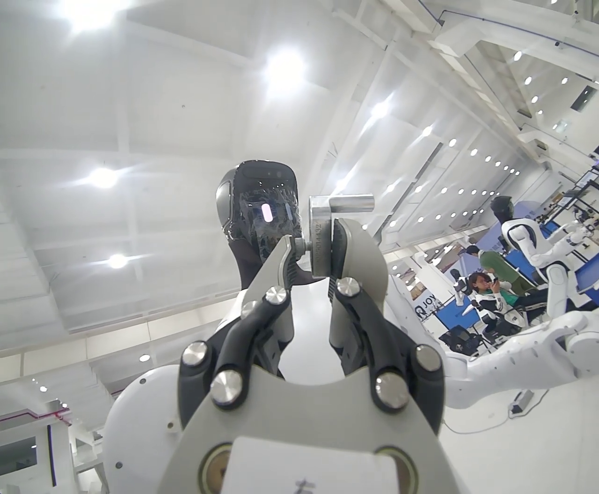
Judging by eye, the spot at column 170, row 38 is 2.34 m from the camera.
Along the camera's viewing axis, the spot at column 311, row 95 is 3.38 m out.
The spot at column 147, row 284 sits 3.94 m from the camera.
Between the spot at column 86, row 67 and the spot at column 433, row 182, the one that lies farther from the camera is the spot at column 433, row 182.
The depth of the spot at column 104, row 61 is 2.19 m.
